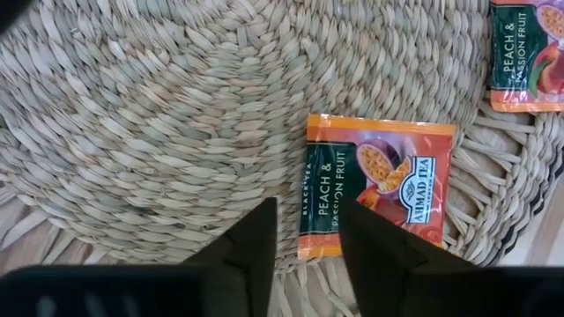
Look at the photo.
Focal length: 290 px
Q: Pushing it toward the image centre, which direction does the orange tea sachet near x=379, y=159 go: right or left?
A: Left.
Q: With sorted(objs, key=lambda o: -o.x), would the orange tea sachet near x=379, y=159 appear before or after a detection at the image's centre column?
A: Before.
